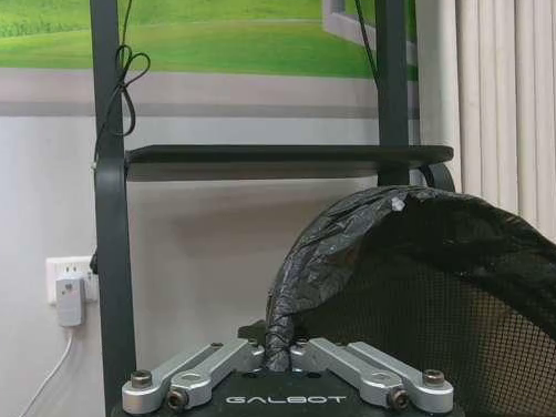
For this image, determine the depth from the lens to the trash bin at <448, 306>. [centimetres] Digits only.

30.4

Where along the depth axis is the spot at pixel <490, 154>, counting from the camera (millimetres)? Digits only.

865

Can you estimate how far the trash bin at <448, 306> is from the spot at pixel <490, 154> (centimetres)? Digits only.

65.3

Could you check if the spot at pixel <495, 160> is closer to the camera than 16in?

no

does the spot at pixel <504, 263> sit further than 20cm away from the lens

yes

